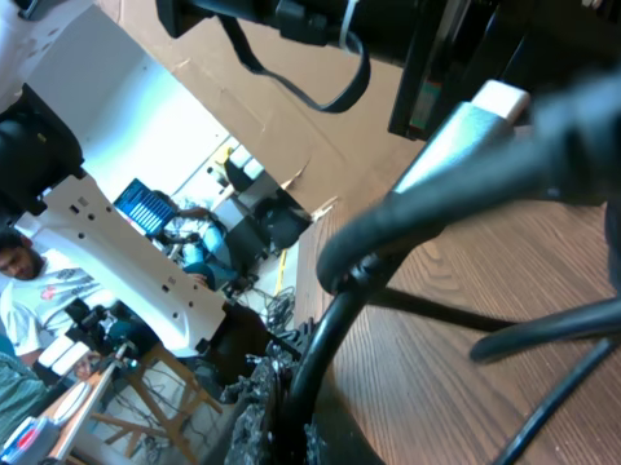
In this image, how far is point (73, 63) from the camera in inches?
132.37

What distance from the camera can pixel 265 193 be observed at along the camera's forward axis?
3778mm

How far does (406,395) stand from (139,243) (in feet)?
0.95

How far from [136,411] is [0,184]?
2601 millimetres

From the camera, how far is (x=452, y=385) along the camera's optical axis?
37.2 cm

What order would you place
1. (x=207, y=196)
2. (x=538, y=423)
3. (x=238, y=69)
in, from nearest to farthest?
(x=538, y=423)
(x=238, y=69)
(x=207, y=196)

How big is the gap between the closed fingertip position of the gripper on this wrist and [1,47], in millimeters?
253

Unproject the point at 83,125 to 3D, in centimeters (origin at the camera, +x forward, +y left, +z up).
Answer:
(356.8, 195.7, 92.2)

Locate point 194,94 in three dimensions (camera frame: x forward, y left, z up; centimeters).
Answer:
(88.3, 24.5, 29.2)

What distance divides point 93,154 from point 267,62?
336.7 cm

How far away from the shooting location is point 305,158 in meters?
0.94

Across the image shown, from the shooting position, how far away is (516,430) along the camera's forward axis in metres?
0.30

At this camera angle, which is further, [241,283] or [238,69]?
[241,283]

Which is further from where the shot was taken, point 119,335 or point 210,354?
point 119,335

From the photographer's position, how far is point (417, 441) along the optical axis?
1.174 ft

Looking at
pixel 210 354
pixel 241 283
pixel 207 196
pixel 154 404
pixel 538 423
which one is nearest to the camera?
pixel 538 423

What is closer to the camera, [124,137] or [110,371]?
[110,371]

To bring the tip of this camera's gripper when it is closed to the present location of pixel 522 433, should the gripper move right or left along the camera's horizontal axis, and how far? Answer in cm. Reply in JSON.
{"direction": "right", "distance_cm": 15.1}

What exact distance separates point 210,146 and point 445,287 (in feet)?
11.37

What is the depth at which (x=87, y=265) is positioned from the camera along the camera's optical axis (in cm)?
35.7

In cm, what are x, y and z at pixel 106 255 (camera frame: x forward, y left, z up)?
(35.8, 17.5, -1.9)

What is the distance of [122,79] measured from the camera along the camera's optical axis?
11.249 ft

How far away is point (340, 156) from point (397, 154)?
127 millimetres

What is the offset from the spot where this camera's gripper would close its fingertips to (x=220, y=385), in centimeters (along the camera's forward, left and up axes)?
(32.6, 8.9, -12.0)

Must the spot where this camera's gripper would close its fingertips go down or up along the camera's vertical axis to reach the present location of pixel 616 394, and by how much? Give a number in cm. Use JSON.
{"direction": "down", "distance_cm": 7.1}

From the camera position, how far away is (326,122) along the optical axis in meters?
0.91

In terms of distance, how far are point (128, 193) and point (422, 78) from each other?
2.71 metres
